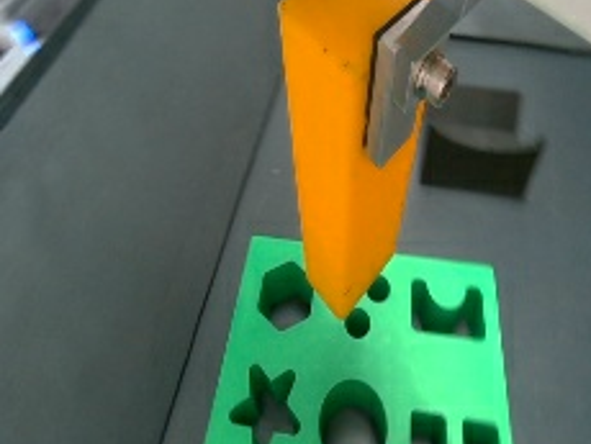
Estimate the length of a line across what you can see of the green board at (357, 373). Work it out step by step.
Physical size ≈ 22.8 cm
Opposite edges: (222, 373), (502, 373)
Size in pixels = 502 - 222 = 280 px
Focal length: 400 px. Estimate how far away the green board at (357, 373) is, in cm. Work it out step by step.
Distance = focal length * physical size / size in pixels = 400 * 22.8 / 280 = 32.6 cm
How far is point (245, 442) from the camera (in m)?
0.305
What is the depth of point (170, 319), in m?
0.384
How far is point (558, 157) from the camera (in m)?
0.494
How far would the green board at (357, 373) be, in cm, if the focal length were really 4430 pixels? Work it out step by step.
Distance = focal length * physical size / size in pixels = 4430 * 22.8 / 280 = 360.7 cm
